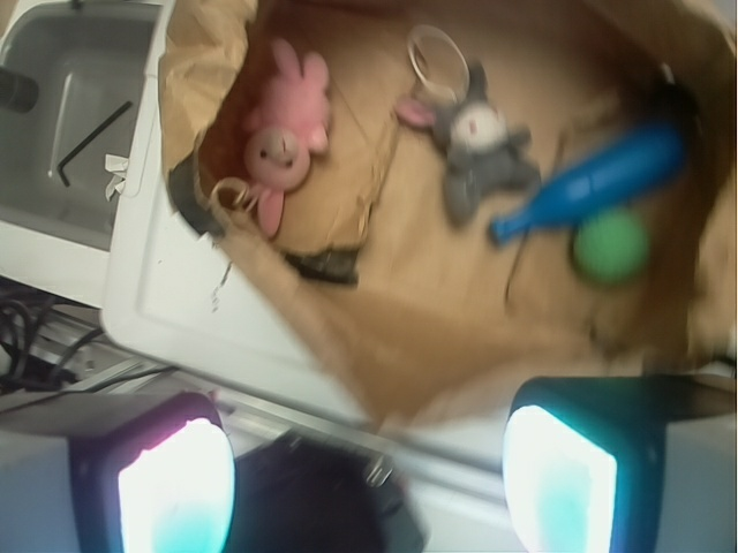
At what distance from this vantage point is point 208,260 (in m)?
0.292

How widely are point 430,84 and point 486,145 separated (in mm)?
69

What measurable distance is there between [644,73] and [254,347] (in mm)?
331

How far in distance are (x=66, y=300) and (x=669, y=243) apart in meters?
0.501

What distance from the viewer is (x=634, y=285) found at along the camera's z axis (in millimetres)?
228

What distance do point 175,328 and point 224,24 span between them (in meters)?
0.228

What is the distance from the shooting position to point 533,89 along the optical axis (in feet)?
0.811

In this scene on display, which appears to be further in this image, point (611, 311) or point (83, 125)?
point (83, 125)

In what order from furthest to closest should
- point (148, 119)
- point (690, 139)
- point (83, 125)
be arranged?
point (83, 125) > point (148, 119) > point (690, 139)

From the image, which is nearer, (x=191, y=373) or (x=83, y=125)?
(x=191, y=373)

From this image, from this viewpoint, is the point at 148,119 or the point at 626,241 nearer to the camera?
the point at 626,241

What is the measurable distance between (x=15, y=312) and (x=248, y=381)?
0.908ft

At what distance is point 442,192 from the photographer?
0.866 feet

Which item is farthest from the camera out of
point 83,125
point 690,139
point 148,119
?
point 83,125

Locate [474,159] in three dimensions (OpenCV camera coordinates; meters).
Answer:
(0.075, -0.074, 0.227)

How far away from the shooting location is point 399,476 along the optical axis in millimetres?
268

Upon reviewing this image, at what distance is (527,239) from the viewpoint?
25.6 cm

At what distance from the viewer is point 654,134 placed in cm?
20.9

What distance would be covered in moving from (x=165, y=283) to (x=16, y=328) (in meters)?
0.208

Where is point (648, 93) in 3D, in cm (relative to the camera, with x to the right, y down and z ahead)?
(19.6, -12.3, 22.9)

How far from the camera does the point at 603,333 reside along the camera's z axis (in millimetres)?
240

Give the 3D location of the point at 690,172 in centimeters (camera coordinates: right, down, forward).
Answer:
(20.7, -6.7, 21.2)

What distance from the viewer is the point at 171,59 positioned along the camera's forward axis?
14.9 centimetres
